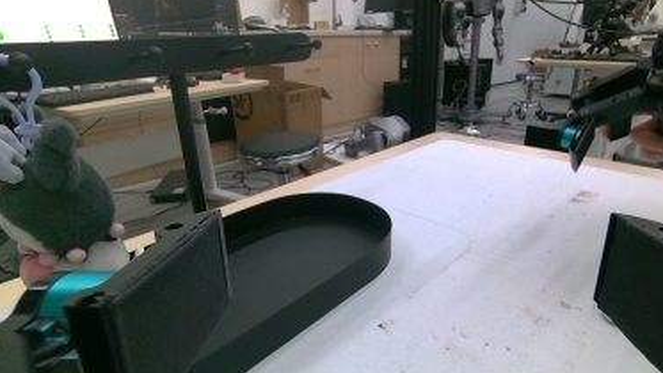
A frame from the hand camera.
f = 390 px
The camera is 0.202 m above the work surface.
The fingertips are 0.147 m off the work surface.
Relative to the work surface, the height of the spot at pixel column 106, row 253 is 0.069 m.
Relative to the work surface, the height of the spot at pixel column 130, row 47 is 0.193 m.
